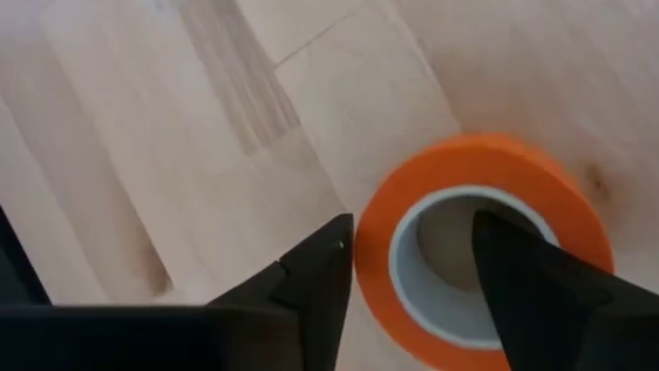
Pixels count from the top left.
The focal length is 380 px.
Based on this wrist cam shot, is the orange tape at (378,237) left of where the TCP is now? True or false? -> True
